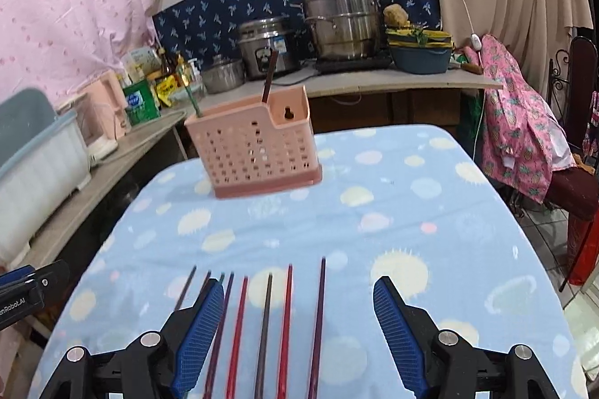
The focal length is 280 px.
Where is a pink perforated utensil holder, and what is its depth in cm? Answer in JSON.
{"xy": [253, 146], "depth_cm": 40.4}
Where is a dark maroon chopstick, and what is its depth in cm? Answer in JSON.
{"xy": [260, 357], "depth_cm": 23.6}
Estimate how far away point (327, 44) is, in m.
0.882
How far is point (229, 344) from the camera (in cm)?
25.3
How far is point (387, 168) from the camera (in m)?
0.433
